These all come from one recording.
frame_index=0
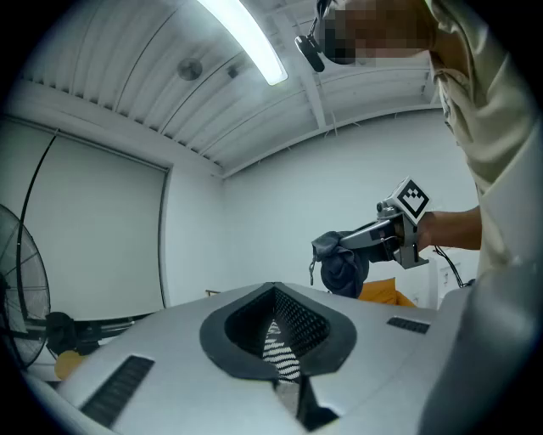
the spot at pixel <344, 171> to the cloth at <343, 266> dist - 5.4 feet
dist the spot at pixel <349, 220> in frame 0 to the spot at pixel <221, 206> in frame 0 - 6.7 feet
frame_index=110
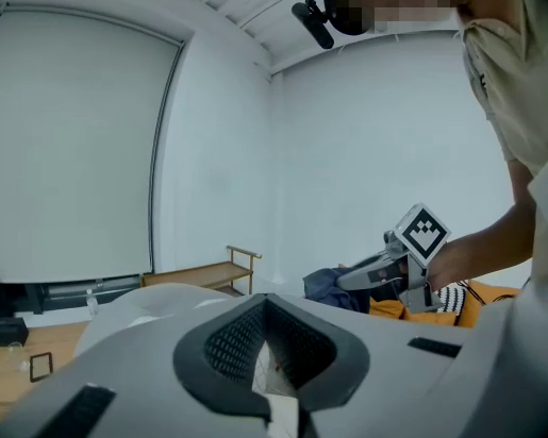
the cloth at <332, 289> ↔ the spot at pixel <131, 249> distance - 4.1 feet
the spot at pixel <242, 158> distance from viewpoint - 4.4 feet
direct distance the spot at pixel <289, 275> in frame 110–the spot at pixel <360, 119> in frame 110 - 5.1 feet
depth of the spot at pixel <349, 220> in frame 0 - 4.6 feet
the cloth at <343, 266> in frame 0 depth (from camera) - 0.7 feet
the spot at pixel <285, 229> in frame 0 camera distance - 5.7 feet
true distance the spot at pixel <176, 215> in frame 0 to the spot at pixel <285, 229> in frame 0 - 5.0 feet
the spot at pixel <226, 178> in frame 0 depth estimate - 8.0 feet
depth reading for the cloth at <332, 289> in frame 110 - 0.9 feet
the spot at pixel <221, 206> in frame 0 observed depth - 7.3 feet
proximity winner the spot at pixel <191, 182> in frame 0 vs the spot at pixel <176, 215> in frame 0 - The spot at pixel <176, 215> in frame 0
